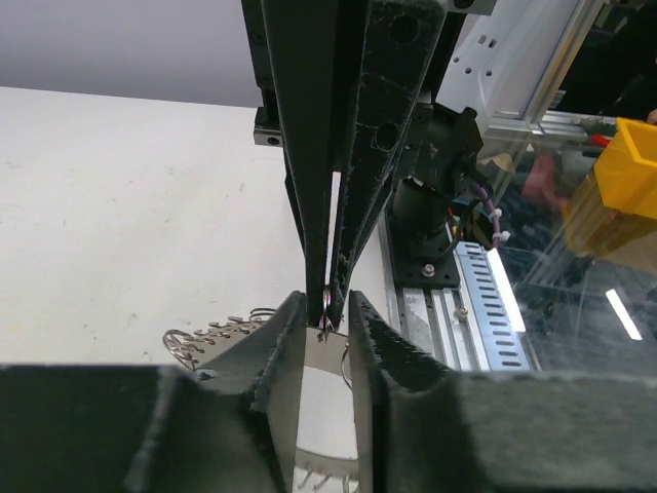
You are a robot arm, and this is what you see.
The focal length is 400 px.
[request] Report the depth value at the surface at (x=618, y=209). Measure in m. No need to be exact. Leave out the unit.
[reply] 0.55
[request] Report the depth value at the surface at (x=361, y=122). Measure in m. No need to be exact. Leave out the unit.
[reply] 0.13
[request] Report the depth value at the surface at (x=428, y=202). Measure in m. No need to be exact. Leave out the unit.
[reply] 0.43
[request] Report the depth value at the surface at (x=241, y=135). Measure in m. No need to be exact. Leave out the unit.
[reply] 0.58
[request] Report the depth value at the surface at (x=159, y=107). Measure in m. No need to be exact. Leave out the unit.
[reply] 0.61
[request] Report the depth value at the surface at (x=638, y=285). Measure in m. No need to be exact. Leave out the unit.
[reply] 0.45
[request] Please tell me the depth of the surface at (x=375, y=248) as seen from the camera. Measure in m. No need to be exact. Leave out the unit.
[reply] 0.45
